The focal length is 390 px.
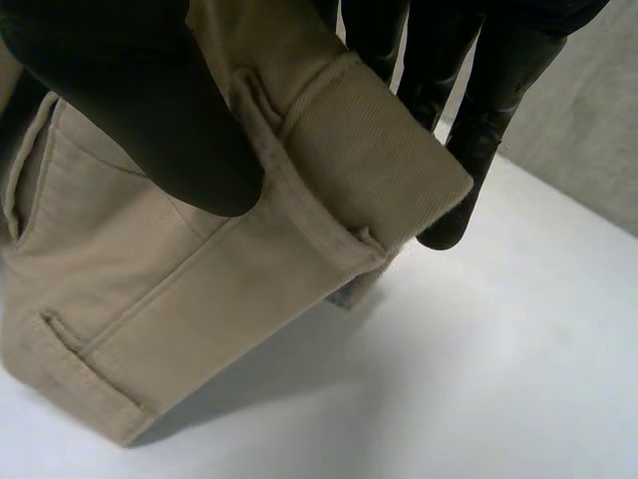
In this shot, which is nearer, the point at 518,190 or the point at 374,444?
the point at 374,444

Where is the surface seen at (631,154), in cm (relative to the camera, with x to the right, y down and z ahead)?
(41.8, -10.9, 51.5)

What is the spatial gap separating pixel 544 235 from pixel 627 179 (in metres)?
0.206

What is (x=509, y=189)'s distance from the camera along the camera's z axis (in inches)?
20.32

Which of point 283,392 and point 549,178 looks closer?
point 283,392

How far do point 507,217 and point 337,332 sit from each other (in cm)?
28.0

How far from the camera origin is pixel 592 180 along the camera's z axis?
0.553 m

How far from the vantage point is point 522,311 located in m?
0.306

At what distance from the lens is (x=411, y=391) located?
0.781 ft

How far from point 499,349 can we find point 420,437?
91mm

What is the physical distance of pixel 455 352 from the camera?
26.1 cm

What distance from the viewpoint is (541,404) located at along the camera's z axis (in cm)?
24.7

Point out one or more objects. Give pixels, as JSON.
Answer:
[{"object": "waistband", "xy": [360, 159]}]

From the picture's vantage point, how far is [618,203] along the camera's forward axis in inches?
21.06

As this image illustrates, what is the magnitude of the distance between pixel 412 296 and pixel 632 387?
16.7 centimetres

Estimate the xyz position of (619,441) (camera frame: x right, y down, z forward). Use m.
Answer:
(0.187, 0.126, 0.239)

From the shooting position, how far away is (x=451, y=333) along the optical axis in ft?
0.887

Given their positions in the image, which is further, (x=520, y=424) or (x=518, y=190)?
(x=518, y=190)
